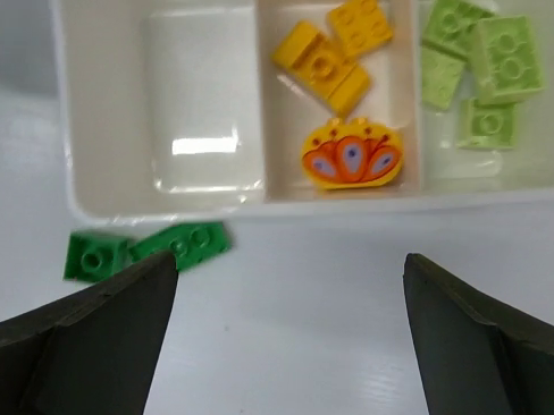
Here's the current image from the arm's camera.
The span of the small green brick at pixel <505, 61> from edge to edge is 3.7 cm.
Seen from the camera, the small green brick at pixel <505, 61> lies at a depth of 26.2 cm.
